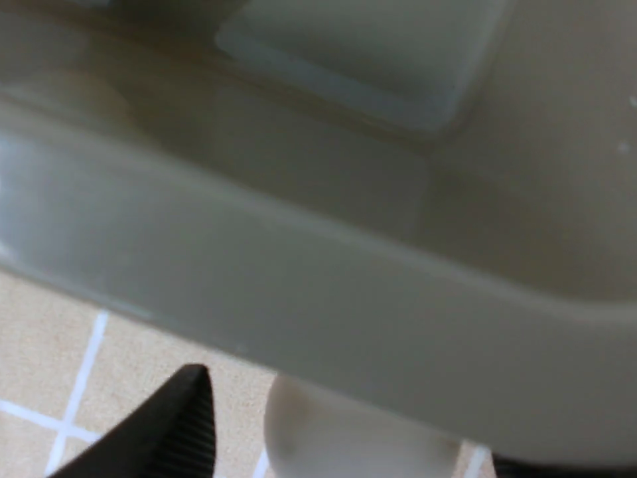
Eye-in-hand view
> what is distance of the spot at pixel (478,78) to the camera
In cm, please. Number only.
13.7
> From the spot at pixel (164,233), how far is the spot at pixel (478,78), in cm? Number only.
10.5
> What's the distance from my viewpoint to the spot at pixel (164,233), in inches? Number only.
2.0
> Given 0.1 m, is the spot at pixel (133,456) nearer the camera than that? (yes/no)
yes
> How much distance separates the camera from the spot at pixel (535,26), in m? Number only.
0.136
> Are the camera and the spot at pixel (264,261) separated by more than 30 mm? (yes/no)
yes
